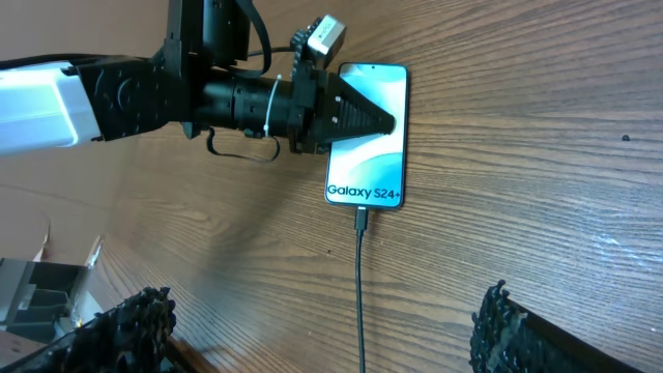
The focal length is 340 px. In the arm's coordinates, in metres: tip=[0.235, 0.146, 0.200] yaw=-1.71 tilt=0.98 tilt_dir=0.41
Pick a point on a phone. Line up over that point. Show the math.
Phone: at (365, 184)
Going straight down, the gripper lands at: (500, 311)
Gap right in the image ≈ -0.105 m
Gap up in the image ≈ 0.120 m
Image right, in the arm's axes = (cos(yaw), sin(yaw)) = (cos(-1.71), sin(-1.71)) = (-0.139, -0.990)
Image up, in the arm's axes = (-sin(yaw), cos(yaw)) = (0.990, -0.139)
Move = gap right × image right + gap up × image up = -0.105 × (-0.139, -0.990) + 0.120 × (0.990, -0.139) = (0.133, 0.087) m
Target = tip + move = (0.235, 0.146) + (0.133, 0.087) = (0.368, 0.233) m
Length of the move = √(0.133² + 0.087²) = 0.159 m
Lined up already (within 0.02 m)? 0.159 ≥ 0.02, so no
